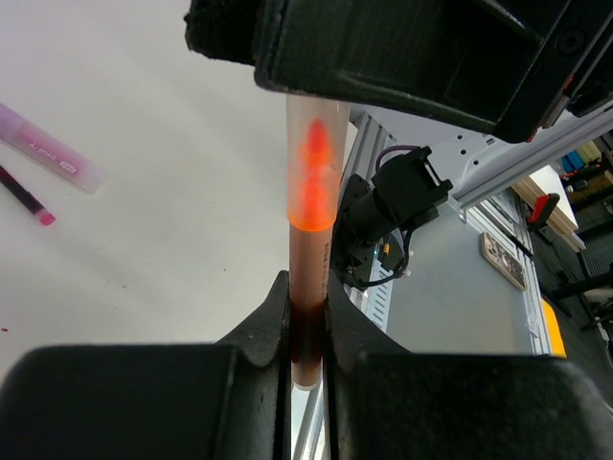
Which is at less depth: the spot at pixel column 559, row 185 or the spot at pixel column 201, row 306?
The spot at pixel column 201, row 306 sits closer.
I need to know which is nearer the camera, the spot at pixel column 157, row 315 or the spot at pixel column 474, row 250.
The spot at pixel column 157, row 315 is in front.
Who is nearer to the camera, the spot at pixel column 531, row 16 or the spot at pixel column 403, row 198?
Looks like the spot at pixel column 531, row 16.
Could you estimate how far the spot at pixel column 102, row 402 is from the camera?
Close to 32mm.
distance from the spot at pixel column 201, row 306 to the spot at pixel column 102, row 402?
approx 335mm
How far apart are the spot at pixel column 474, row 250 and the spot at pixel column 559, row 185 in real space, point to point?
Close to 604mm.
